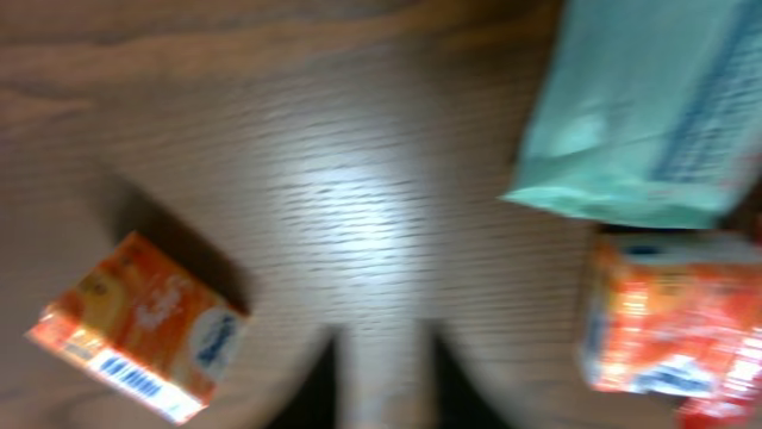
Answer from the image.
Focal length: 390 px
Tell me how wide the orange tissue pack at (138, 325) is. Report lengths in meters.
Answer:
0.07 meters
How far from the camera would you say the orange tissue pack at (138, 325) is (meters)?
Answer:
0.16 meters
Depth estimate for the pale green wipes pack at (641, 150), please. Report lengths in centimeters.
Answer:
12 centimeters
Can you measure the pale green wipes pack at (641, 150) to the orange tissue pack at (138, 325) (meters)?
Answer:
0.20 meters
